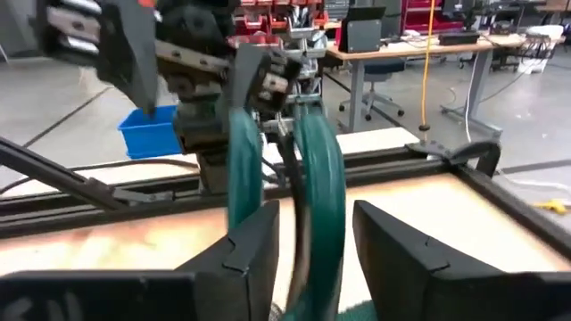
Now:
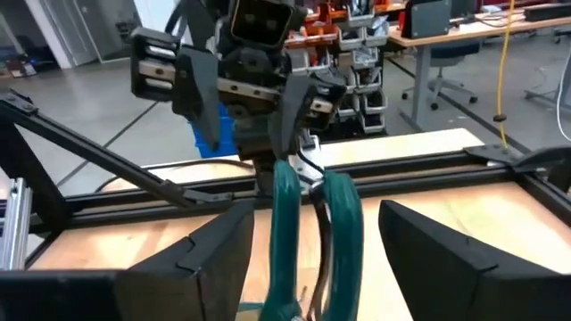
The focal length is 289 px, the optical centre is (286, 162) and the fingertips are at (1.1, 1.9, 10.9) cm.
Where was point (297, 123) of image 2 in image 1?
[249, 98]
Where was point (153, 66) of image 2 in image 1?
[68, 16]
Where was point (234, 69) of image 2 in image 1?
[175, 33]
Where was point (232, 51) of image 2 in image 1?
[172, 9]
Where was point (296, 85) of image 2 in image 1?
[248, 53]
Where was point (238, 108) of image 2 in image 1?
[181, 81]
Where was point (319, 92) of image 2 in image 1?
[273, 69]
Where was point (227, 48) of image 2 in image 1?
[167, 6]
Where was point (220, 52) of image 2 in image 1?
[158, 9]
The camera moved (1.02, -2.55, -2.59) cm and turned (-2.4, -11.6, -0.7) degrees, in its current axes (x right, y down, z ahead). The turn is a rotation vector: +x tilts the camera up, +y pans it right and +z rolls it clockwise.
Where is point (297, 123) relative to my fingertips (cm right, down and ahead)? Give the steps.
Match in image 1: (249, 98)
Lens distortion: small
Without the rotation = (249, 98) rotated by (2.4, 11.6, 0.7) degrees = (309, 85)
Shift in y = 85 - 123 = -38 px
Pixels from centre = 85 - 162 = -77 px
Depth = (focal length × move down - pixels from centre × move ahead) / shift = (289 × (-2.55) - (-77) × (-2.59)) / (-38) = (-736.95 - 199.43) / (-38) = -936.38 / (-38) = 24.6 cm
Right of the camera = (x - centre x) × depth / focal length = (297 - 286) × 24.6 / 289 = 0.9 cm
Down from the camera = (y - centre y) × depth / focal length = (123 - 162) × 24.6 / 289 = -3.3 cm
Offset = (right, down, depth) - fingertips = (0.9, -3.3, 24.6) - (1.1, 1.9, 10.9) = (-0.2, -5.2, 13.7) cm
Is that point where the fingertips would close? no
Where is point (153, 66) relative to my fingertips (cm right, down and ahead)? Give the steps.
Match in image 1: (68, 16)
Lens distortion: small
Without the rotation = (68, 16) rotated by (2.4, 11.6, 0.7) degrees = (147, 17)
Shift in y = 17 - 66 = -49 px
Pixels from centre = 17 - 162 = -145 px
Depth = (focal length × move down - pixels from centre × move ahead) / shift = (289 × (-2.55) - (-145) × (-2.59)) / (-49) = (-736.95 - 375.55) / (-49) = -1112.5 / (-49) = 22.7 cm
Right of the camera ≈ -10.6 cm
Down from the camera ≈ -7.6 cm
Offset = (right, down, depth) - fingertips = (-10.6, -7.6, 22.7) - (1.1, 1.9, 10.9) = (-11.7, -9.5, 11.8) cm
Is that point where the fingertips would close? no
